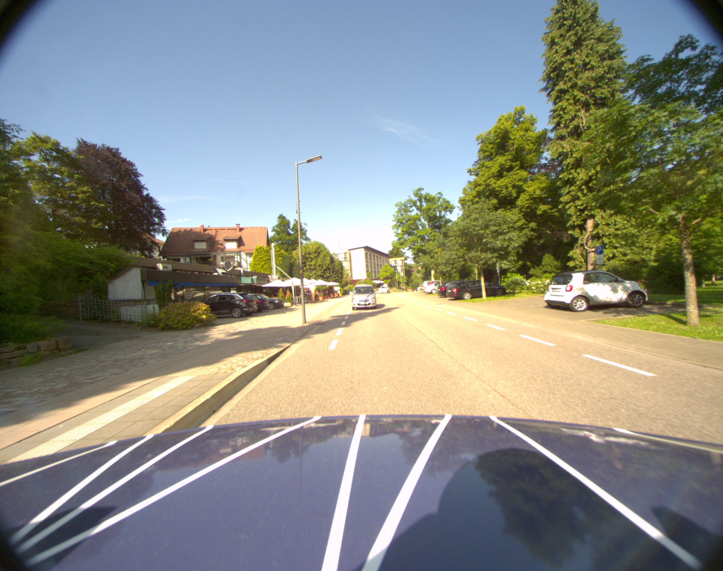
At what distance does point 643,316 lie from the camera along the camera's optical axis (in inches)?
332

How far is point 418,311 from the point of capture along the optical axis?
14.6 m

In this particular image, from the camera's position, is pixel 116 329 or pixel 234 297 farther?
pixel 234 297

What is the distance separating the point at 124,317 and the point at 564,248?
38576 mm

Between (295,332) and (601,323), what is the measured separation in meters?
10.3

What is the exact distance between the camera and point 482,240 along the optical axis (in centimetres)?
1716

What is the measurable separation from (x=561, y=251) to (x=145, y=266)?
39832 millimetres

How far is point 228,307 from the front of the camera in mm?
15013

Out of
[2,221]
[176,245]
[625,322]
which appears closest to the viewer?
[2,221]

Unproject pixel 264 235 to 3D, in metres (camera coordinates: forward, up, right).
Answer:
(53.64, 11.18, -20.81)

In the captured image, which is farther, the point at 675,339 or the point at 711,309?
the point at 711,309

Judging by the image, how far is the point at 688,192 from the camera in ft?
21.6

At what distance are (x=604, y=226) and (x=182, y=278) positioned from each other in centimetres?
3319

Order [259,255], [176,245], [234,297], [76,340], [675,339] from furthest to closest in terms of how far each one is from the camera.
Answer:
[176,245] → [259,255] → [234,297] → [76,340] → [675,339]

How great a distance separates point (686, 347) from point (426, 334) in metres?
5.52

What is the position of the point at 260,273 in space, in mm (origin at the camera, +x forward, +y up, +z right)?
(36214, 2185, -14582)

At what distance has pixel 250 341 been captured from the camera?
333 inches

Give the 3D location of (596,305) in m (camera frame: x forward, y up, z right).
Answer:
(9.54, -0.66, 8.77)

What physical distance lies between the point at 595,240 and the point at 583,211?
354 cm

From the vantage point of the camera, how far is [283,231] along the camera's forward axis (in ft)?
233

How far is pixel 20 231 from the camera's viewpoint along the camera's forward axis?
6970mm

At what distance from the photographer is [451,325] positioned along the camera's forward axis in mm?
9559

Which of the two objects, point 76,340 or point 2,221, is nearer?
point 2,221
